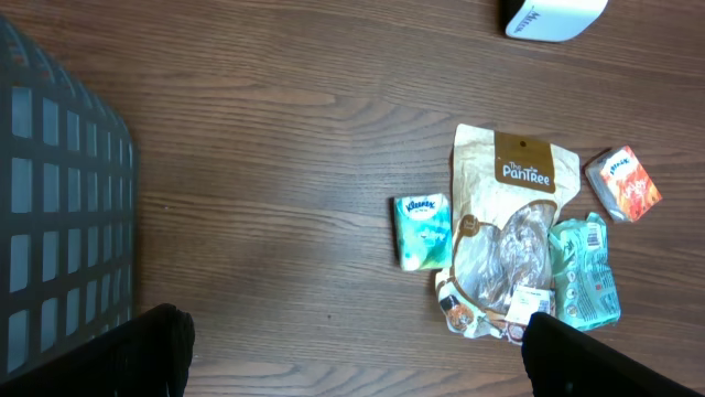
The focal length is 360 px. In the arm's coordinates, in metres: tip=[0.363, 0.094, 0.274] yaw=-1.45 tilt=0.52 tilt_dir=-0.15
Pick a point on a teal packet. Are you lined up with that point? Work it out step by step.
Teal packet: pixel (588, 309)
Spot straight below the gripper: (311, 243)
Error right in the picture ≈ 0.300 m
Error up in the picture ≈ -0.070 m
Picture right, in the arm's axes = (cos(yaw), sin(yaw)) = (cos(-1.45), sin(-1.45)) = (0.121, -0.993)
Picture up, in the arm's axes = (-sin(yaw), cos(yaw)) = (0.993, 0.121)
Move = error right * picture right + error up * picture up = 0.300 * (0.121, -0.993) + (-0.070) * (0.993, 0.121) = (-0.033, -0.306) m
New position = tip + move = (0.363, 0.094) + (-0.033, -0.306) = (0.330, -0.212) m
Distance to move = sqrt((-0.033)^2 + (-0.306)^2) = 0.308 m
Lined up (within 0.02 m)? 0.308 >= 0.02, so no
